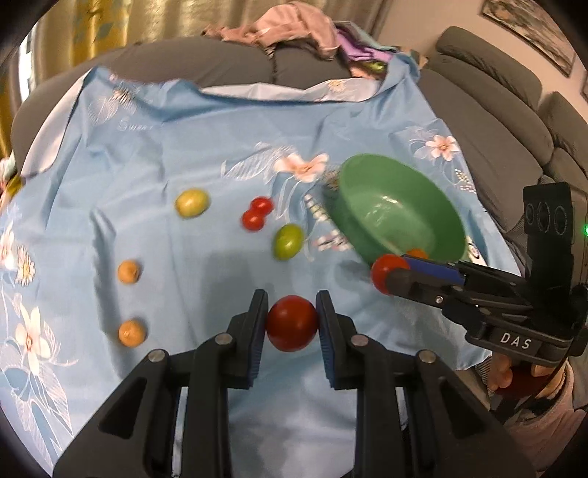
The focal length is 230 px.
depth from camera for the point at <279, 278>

25 cm.

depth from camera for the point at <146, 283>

21 cm.

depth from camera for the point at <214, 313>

21 cm.

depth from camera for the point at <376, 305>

22 cm.

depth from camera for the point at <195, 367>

6 cm.

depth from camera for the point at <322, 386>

17 cm.

